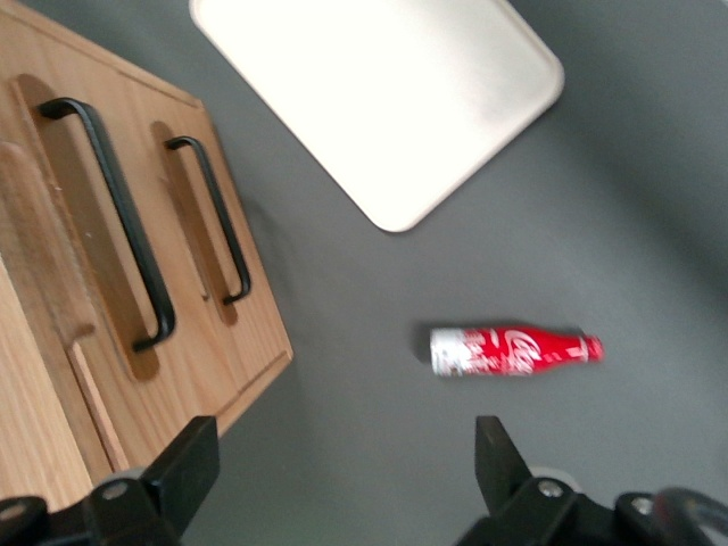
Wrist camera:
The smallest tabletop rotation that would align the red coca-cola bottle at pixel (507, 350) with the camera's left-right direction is 4°.
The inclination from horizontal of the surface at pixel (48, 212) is 83°.
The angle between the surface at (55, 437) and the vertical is 89°.
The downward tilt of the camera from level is 78°.
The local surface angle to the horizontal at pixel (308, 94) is 1°.
